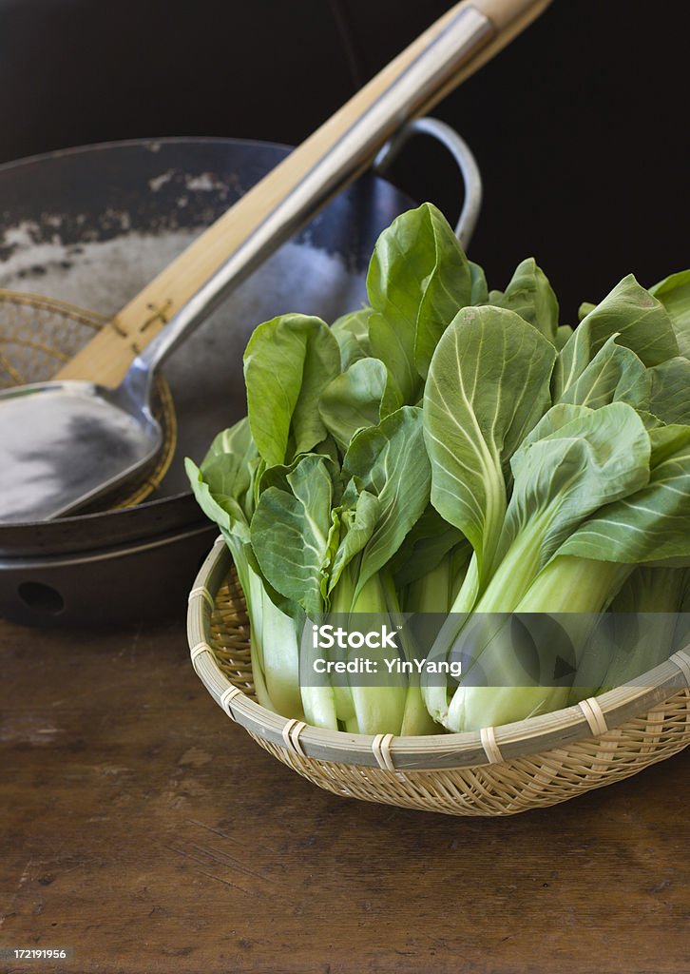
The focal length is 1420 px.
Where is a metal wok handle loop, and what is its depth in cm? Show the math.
Pixel: (456, 155)
Opposite edges: (405, 125), (479, 212)
Size in pixels = √((479 - 405)² + (212 - 125)²) = 114 px
Actual size ≈ 7.9 cm
Depth = focal length × actual size / size in pixels = 1420 × 7.9 / 114 = 98.4 cm
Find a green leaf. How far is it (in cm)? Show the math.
Pixel: (482, 417)
Opposite edges: (480, 582), (497, 308)
Size in pixels = √((497 - 480)² + (582 - 308)²) = 275 px
Actual size ≈ 13.5 cm
Depth = focal length × actual size / size in pixels = 1420 × 13.5 / 275 = 69.7 cm
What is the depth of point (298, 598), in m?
0.72
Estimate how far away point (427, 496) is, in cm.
71.2
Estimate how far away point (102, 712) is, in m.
0.83
